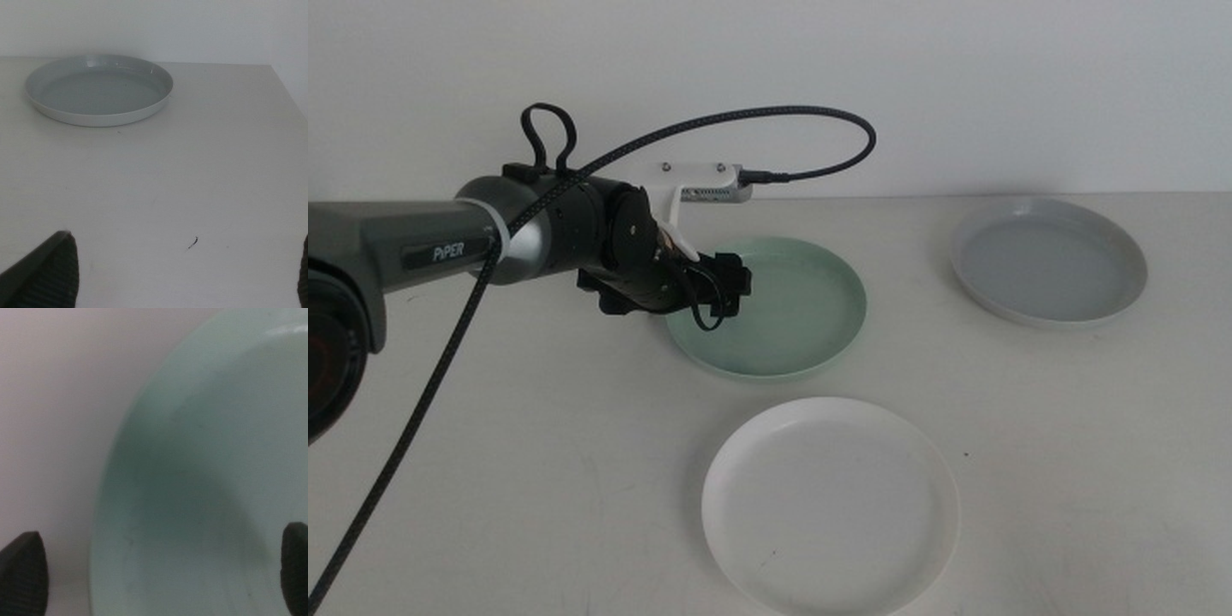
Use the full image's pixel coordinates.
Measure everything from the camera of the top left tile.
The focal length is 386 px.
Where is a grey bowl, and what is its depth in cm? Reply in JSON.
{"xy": [100, 88], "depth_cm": 52.9}
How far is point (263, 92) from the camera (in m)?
0.544
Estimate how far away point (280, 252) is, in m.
0.305
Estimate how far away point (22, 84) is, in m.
0.530
